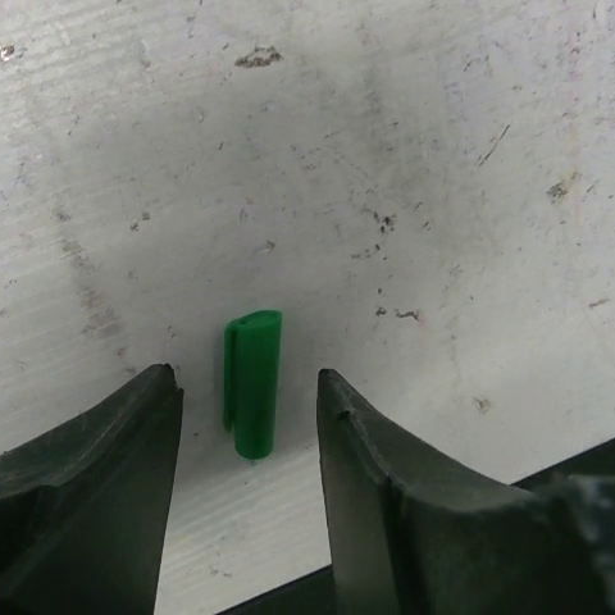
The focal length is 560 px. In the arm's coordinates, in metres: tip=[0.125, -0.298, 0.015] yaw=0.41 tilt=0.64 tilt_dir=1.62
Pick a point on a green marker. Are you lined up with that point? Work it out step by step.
Green marker: at (251, 332)
Going straight down, the gripper lands at: (240, 373)
Offset right in the image ≈ 0.003 m
Offset up in the image ≈ 0.012 m
Image right, in the arm's axes = (cos(yaw), sin(yaw)) = (cos(0.41), sin(0.41)) = (0.917, 0.399)
Image up, in the arm's axes = (-sin(yaw), cos(yaw)) = (-0.399, 0.917)
Move = offset right · image right + offset up · image up = 0.003 · (0.917, 0.399) + 0.012 · (-0.399, 0.917) = (-0.002, 0.012) m
Goal = tip + move = (0.125, -0.298) + (-0.002, 0.012) = (0.123, -0.286) m
Distance to move = √((-0.002)² + 0.012²) = 0.012 m
Lined up (within 0.02 m)? 0.012 < 0.02, so yes
